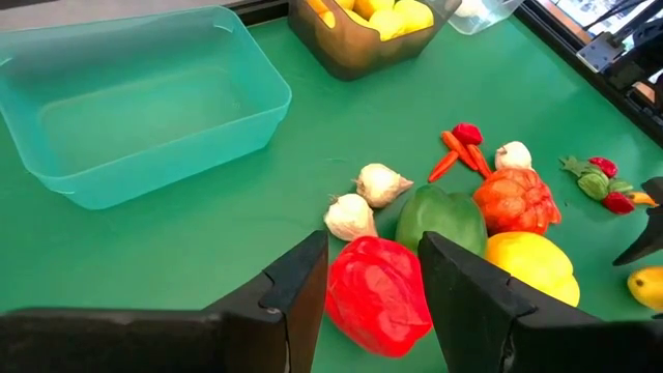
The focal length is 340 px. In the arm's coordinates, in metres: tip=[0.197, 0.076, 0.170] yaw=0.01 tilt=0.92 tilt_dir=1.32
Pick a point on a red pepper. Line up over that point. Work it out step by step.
Red pepper: at (378, 293)
Going straight down, the gripper lands at: (272, 325)
Offset right in the image ≈ 0.057 m
Offset up in the image ≈ 0.013 m
Image right, in the arm's axes = (cos(yaw), sin(yaw)) = (cos(0.01), sin(0.01)) = (1.000, 0.010)
Image up, in the arm's axes = (-sin(yaw), cos(yaw)) = (-0.010, 1.000)
Move = offset right × image right + offset up × image up = 0.057 × (1.000, 0.010) + 0.013 × (-0.010, 1.000) = (0.057, 0.014) m
New position = tip + move = (0.197, 0.076) + (0.057, 0.014) = (0.254, 0.090) m
Distance to move = √(0.057² + 0.014²) = 0.059 m
Lined up to begin with (within 0.02 m)? 0.059 ≥ 0.02, so no
